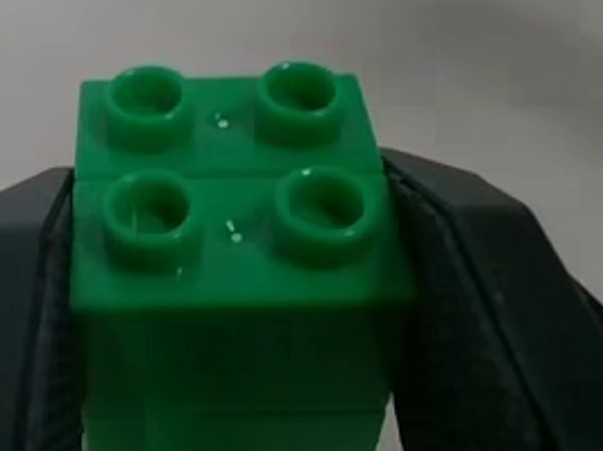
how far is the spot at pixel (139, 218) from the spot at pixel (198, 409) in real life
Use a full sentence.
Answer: Taking depth into account, the spot at pixel (198, 409) and the spot at pixel (139, 218) are 2.0 centimeters apart.
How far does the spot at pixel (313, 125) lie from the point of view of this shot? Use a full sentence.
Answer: The picture puts the spot at pixel (313, 125) at a depth of 9.1 centimeters.
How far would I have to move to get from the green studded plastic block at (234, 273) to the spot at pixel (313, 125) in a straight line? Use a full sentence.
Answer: The spot at pixel (313, 125) lies at a distance from the green studded plastic block at (234, 273) of about 1.9 centimeters.
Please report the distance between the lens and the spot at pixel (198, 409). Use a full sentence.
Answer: The picture puts the spot at pixel (198, 409) at a depth of 8.9 centimeters.
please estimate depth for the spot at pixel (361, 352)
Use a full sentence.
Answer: From the lens, the spot at pixel (361, 352) is about 8.5 centimeters away.
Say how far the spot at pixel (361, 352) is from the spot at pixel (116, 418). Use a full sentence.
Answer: distance from the spot at pixel (361, 352) to the spot at pixel (116, 418) is roughly 2.5 centimeters
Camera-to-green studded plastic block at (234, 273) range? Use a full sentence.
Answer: From the viewpoint of this photo, the green studded plastic block at (234, 273) is 8.0 centimeters away.
